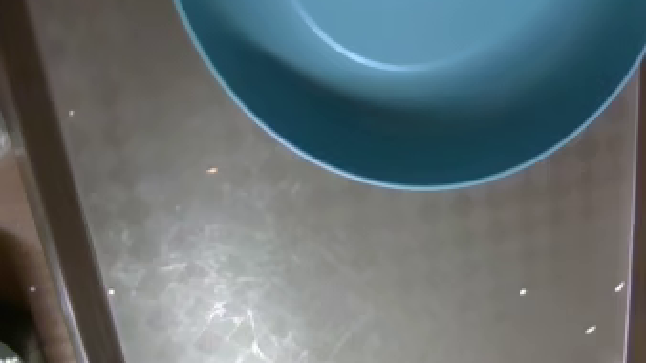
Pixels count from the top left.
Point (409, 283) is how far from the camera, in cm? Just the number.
31.1

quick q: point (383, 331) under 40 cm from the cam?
yes

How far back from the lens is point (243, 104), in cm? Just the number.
22.4

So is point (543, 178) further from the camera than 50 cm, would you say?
no

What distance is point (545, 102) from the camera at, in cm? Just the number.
26.5

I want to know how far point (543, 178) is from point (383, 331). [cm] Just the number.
11.4

